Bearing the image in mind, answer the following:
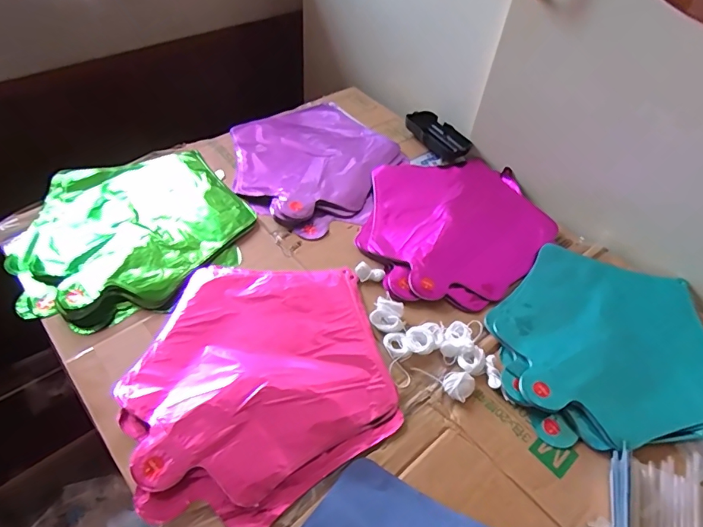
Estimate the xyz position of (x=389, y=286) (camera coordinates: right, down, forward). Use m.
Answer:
(0.042, 0.026, 0.510)

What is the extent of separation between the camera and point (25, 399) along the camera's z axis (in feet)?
4.144

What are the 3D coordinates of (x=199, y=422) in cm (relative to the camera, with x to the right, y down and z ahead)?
(-13.0, 13.6, 38.9)

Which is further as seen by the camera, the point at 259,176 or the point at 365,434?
the point at 259,176

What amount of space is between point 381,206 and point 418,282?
0.138 metres

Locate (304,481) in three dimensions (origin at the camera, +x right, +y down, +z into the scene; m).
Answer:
(-0.039, 0.182, 0.380)

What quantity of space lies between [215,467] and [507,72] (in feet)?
1.856

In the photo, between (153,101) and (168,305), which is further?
(153,101)

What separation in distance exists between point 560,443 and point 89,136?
109.3 centimetres

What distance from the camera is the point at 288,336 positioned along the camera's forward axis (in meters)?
0.459

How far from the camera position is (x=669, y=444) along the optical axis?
1.387ft

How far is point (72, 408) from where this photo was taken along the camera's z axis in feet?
4.288

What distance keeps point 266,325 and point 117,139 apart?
0.869 meters

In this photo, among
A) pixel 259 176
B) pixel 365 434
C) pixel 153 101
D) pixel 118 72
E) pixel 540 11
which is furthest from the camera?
pixel 153 101

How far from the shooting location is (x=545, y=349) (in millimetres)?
471

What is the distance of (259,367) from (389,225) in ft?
0.799

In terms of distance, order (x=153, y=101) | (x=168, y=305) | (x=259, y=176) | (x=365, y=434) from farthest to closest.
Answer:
(x=153, y=101), (x=259, y=176), (x=168, y=305), (x=365, y=434)

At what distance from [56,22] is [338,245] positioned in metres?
0.772

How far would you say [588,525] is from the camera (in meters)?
0.374

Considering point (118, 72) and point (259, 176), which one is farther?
point (118, 72)

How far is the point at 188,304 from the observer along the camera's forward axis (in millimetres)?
475

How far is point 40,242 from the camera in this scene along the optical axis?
0.530 meters

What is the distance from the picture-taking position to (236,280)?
1.646 feet
